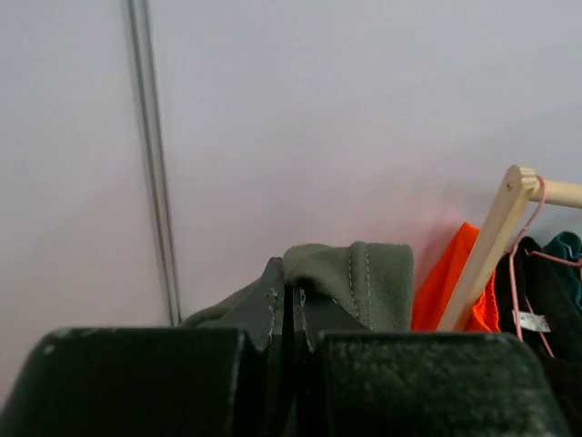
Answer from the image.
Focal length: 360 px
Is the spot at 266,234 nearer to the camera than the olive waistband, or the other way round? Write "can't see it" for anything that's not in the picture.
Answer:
The olive waistband
